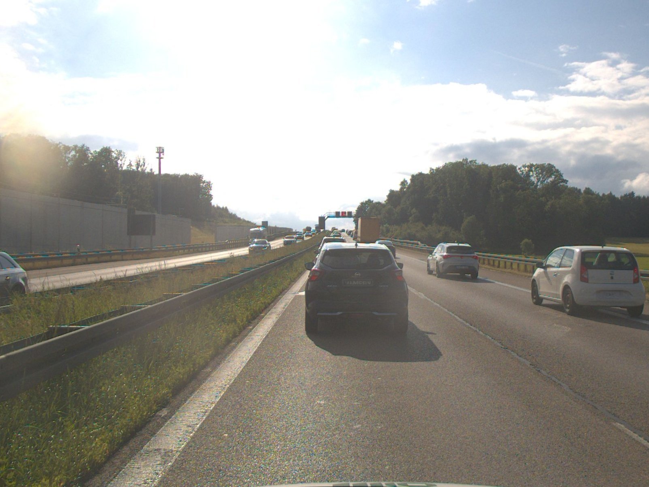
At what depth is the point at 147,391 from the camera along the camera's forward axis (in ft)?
20.2

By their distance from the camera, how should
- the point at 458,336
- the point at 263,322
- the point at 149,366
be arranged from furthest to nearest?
the point at 263,322 > the point at 458,336 > the point at 149,366

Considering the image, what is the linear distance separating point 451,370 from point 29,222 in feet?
174

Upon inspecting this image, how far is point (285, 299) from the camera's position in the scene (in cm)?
1701

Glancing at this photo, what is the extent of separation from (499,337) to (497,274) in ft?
70.0

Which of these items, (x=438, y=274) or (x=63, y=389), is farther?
(x=438, y=274)

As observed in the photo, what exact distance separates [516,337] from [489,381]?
12.0ft

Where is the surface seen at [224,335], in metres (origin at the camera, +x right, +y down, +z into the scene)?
(-1.46, 1.28, 9.70)

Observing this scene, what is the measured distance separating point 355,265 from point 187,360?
3.66m

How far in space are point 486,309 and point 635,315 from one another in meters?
3.19

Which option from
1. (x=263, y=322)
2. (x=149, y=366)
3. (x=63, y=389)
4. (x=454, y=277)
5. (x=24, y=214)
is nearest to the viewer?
(x=63, y=389)

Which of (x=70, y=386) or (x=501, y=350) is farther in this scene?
(x=501, y=350)

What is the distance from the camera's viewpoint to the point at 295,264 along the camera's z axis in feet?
101

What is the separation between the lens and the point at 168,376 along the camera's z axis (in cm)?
678

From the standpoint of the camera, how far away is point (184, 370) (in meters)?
7.23

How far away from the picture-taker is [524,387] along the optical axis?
6778 mm

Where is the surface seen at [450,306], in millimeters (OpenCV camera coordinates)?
(3017, 1426, 15574)

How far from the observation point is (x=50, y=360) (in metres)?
5.21

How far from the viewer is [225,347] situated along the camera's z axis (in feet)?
31.2

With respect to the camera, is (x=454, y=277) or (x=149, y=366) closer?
(x=149, y=366)

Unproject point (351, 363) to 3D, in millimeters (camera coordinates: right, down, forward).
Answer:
(344, 1444, 8261)

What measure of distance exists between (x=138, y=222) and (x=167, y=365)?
6142 centimetres

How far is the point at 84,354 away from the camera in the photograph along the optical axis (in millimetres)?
5752
